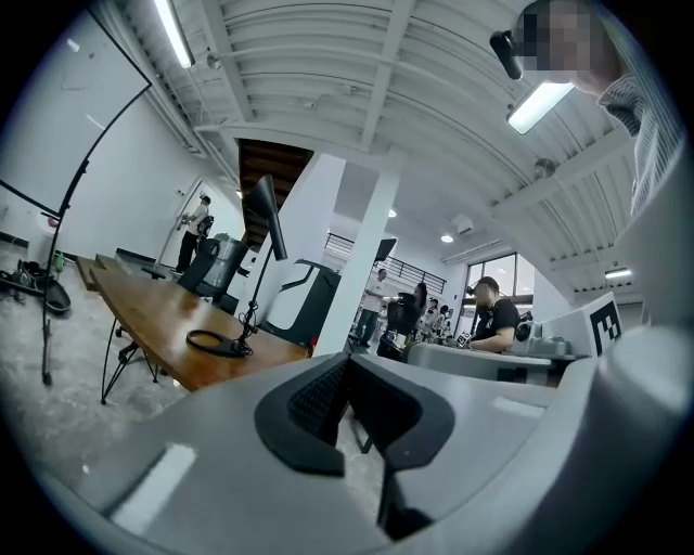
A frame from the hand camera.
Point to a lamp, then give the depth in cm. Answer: (267, 206), 52cm
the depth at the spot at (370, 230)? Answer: Estimated at 144cm.
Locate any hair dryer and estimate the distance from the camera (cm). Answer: This photo doesn't show any hair dryer.
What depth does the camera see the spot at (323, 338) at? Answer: 125cm, roughly.
